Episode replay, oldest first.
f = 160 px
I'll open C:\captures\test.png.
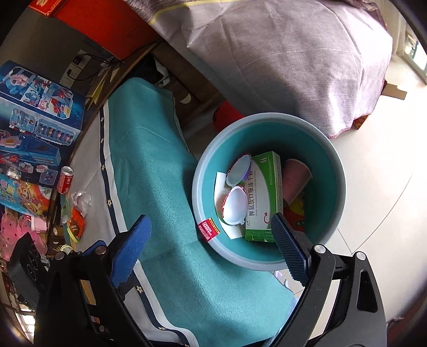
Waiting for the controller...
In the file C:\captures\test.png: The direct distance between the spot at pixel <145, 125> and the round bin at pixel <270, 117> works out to 0.24 m.
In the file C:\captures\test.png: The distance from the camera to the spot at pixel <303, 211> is 0.29 m.
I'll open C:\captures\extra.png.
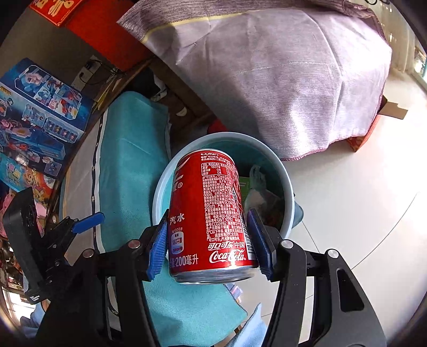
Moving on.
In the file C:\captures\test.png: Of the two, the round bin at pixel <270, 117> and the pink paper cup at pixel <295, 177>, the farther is the pink paper cup.
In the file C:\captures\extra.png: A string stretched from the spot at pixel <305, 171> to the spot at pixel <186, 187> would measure 0.59 m.
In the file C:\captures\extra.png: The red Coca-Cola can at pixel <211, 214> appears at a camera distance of 0.09 m.
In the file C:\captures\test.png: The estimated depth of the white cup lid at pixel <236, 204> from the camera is 0.29 m.
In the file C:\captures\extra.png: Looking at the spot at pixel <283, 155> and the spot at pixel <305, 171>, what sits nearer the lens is the spot at pixel <283, 155>.
